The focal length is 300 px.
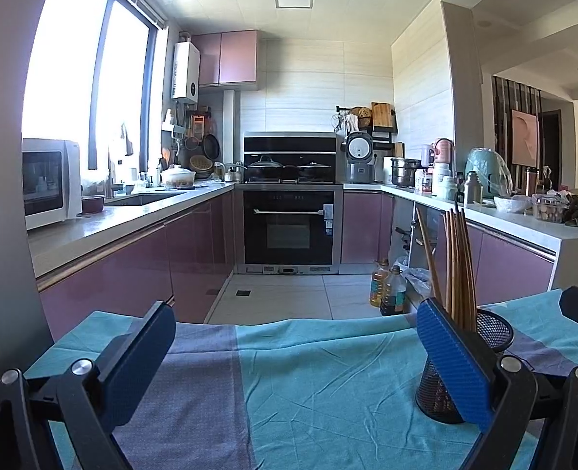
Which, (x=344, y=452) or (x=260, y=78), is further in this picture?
(x=260, y=78)

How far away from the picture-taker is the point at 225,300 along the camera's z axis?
79.43 inches

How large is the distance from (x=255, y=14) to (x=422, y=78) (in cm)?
144.2

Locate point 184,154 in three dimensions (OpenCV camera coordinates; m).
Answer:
(-0.906, -0.681, 2.425)

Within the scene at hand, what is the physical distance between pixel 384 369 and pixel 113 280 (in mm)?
693

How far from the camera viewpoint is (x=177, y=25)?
1.967 meters

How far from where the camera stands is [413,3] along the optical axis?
1.584m

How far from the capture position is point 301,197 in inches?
92.46

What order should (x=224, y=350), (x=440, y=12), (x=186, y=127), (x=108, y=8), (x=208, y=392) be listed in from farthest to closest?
(x=186, y=127), (x=440, y=12), (x=108, y=8), (x=224, y=350), (x=208, y=392)

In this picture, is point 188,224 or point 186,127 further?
point 186,127

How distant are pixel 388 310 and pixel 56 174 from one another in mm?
1810

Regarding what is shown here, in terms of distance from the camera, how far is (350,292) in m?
2.155

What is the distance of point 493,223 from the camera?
88.1cm

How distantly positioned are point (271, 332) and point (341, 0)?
230.6cm

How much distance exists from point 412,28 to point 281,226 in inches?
79.63

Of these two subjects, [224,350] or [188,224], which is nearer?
[224,350]

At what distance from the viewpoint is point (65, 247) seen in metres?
0.510

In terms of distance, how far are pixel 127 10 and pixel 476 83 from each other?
241.2 centimetres

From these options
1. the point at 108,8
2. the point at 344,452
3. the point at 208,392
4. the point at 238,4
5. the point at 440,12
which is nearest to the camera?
the point at 344,452

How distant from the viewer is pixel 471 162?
1.504 metres

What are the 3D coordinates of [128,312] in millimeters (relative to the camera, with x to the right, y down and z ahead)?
(-467, 231, 771)

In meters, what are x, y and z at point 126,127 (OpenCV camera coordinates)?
(-0.781, -0.500, 1.219)

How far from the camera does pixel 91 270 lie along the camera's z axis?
1.945 feet
